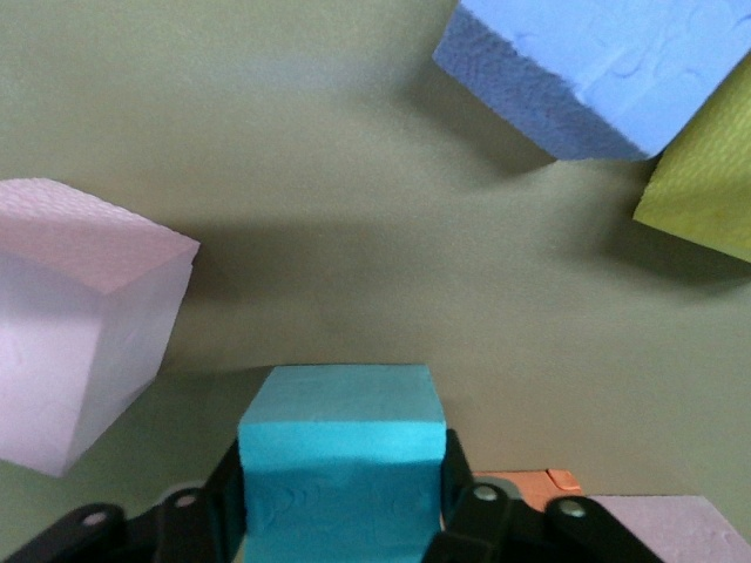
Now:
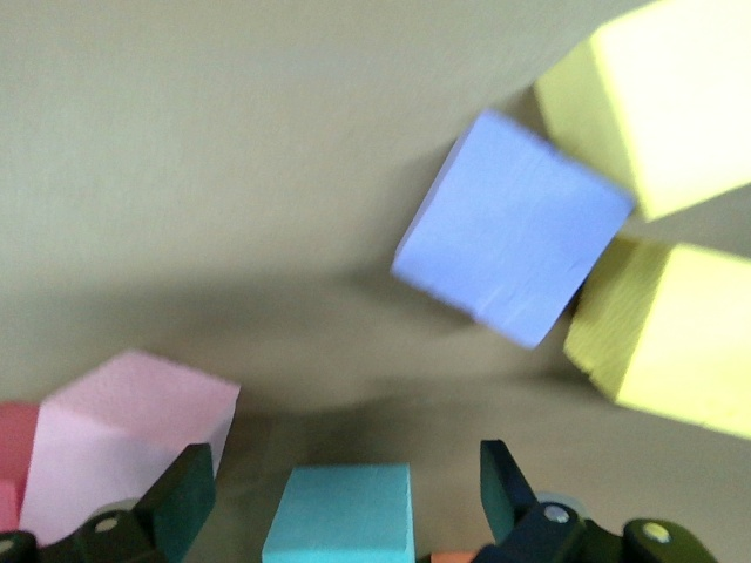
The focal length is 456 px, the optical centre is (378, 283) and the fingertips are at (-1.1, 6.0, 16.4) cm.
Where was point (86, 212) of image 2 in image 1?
out of view
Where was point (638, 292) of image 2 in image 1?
out of view
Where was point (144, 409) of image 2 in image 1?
[54, 236]
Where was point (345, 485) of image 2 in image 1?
[348, 375]
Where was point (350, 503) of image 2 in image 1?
[357, 387]
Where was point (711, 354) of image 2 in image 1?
out of view
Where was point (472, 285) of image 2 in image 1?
[578, 45]
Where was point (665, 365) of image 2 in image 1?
out of view
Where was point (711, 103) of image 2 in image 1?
out of view
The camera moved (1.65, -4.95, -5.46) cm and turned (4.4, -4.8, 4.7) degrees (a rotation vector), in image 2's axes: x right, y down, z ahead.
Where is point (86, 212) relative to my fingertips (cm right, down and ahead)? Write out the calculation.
In image 1: out of view, so can't triangulate
Depth by eye ≈ 21.9 cm
Right of the camera ≈ -14.2 cm
Down from the camera ≈ -3.4 cm
Offset = (right, down, depth) - fingertips = (-14.2, -3.4, 21.9) - (-1.1, 6.0, 16.4) = (-13.1, -9.4, 5.5) cm
Would the fingertips close on that exact spot? no
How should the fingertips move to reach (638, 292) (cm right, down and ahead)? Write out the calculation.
In image 1: out of view, so can't triangulate
Depth by eye ≈ 16.1 cm
Right of the camera = (x - centre x) * depth / focal length = (638 - 378) * 16.1 / 456 = 9.2 cm
Down from the camera = (y - centre y) * depth / focal length = (292 - 283) * 16.1 / 456 = 0.3 cm
Offset = (right, down, depth) - fingertips = (9.2, 0.3, 16.1) - (-1.1, 6.0, 16.4) = (10.3, -5.7, -0.3) cm
Would the fingertips close on that exact spot? no
